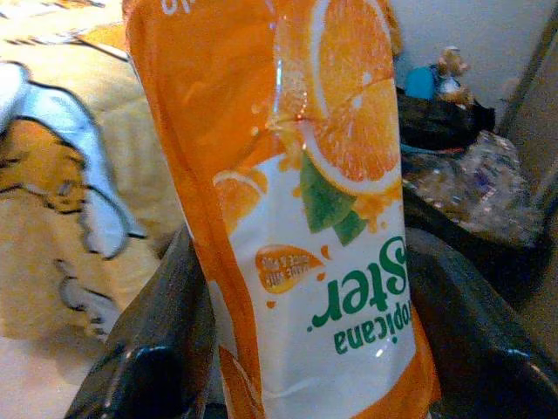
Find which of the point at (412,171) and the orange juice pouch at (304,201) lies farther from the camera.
point at (412,171)

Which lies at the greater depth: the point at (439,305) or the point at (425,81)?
point at (425,81)

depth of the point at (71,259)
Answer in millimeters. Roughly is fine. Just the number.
504

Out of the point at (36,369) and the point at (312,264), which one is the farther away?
point at (36,369)

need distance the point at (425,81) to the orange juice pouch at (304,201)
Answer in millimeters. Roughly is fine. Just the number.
1169

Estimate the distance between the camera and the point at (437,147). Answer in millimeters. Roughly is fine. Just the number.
961

